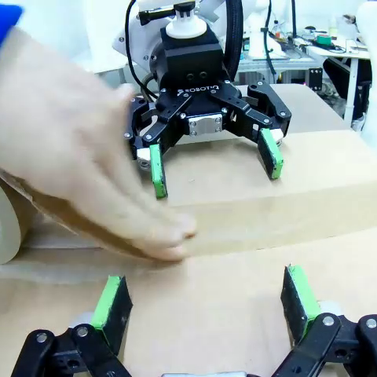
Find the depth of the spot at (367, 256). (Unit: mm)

146 millimeters.

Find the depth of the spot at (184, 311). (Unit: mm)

137 millimeters.

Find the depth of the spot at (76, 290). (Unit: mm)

152 millimeters.

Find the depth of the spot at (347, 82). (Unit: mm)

1736 millimeters.

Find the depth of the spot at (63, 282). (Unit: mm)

156 millimeters.

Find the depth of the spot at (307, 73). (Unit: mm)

1484 millimeters.

